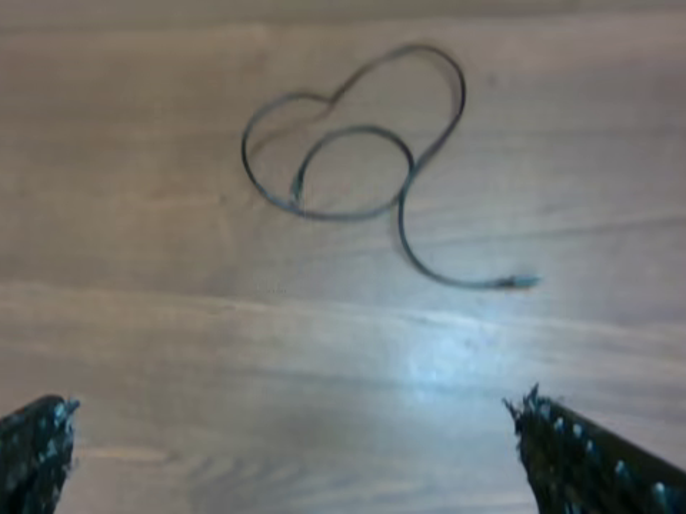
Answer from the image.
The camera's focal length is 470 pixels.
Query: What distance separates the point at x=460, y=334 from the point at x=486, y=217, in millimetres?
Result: 130 mm
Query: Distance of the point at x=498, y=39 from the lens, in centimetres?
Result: 57.7 cm
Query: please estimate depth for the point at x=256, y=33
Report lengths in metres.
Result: 0.602 m
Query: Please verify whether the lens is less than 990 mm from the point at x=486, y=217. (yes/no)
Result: Yes
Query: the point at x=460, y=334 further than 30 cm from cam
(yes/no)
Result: Yes
